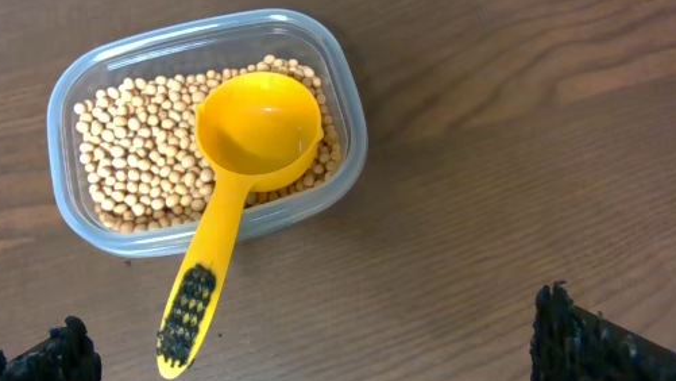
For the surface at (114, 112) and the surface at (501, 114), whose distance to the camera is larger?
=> surface at (501, 114)
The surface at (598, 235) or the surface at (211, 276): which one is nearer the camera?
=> surface at (211, 276)
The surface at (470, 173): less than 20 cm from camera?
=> no
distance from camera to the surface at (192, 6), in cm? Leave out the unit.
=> 32.1
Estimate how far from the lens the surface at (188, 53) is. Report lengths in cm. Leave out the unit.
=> 24.2
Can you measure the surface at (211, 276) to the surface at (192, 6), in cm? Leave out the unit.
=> 22.7
